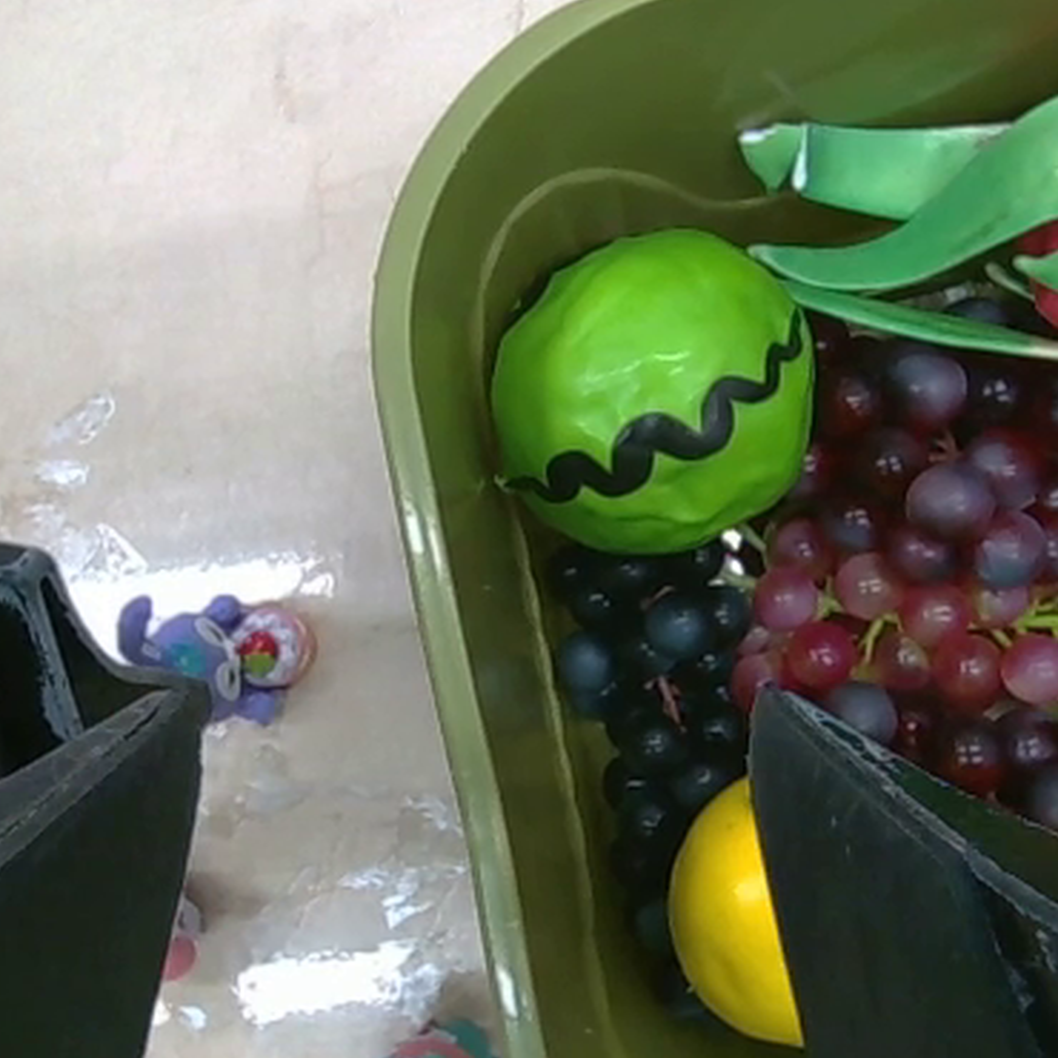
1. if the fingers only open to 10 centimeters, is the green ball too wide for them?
No
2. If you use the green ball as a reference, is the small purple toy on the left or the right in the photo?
Left
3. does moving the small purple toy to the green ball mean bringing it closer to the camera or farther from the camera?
Closer
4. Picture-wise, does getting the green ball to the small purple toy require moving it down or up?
Down
